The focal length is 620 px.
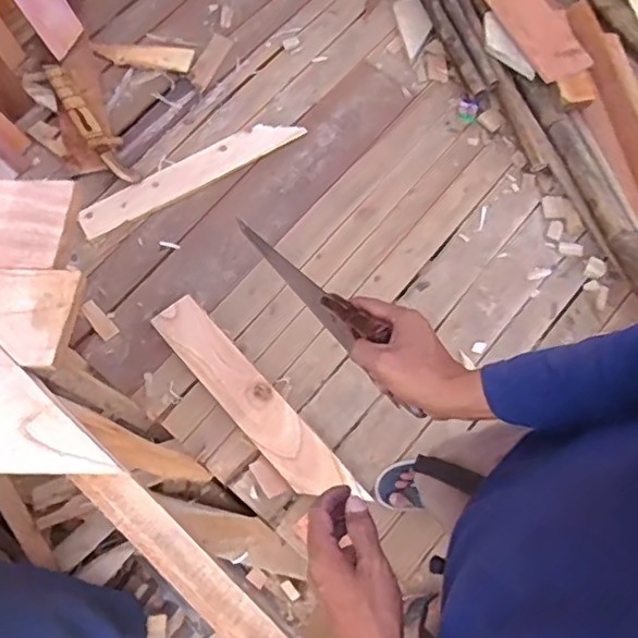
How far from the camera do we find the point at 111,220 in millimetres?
1584

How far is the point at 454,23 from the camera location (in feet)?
5.56

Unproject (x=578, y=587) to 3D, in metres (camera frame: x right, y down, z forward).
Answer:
(0.107, 0.111, 0.256)

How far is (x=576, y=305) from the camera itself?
1.50 metres

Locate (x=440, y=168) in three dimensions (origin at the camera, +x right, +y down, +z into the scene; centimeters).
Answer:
(32.4, -40.2, 165.0)

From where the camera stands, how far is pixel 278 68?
1.77 m

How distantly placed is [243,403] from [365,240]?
1.714ft

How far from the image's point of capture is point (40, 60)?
5.804ft

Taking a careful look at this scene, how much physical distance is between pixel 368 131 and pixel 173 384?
0.85 metres

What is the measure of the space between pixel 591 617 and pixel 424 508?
114.6cm

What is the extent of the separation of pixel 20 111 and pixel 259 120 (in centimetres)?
65.7

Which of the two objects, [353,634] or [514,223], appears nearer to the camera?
[353,634]

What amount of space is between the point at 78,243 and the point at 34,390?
3.476ft

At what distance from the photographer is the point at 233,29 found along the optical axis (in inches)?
71.30

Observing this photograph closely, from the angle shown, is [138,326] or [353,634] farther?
[138,326]

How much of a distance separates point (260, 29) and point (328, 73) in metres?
0.26

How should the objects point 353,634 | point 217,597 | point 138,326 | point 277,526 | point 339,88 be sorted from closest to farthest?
point 353,634
point 217,597
point 277,526
point 138,326
point 339,88

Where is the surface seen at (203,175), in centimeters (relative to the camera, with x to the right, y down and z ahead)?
(-30.7, -37.9, 163.6)

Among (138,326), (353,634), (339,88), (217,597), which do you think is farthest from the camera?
(339,88)

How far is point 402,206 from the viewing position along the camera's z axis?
1.63m

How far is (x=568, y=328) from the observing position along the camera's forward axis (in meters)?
1.50

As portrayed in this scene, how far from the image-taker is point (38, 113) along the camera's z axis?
1.72 meters
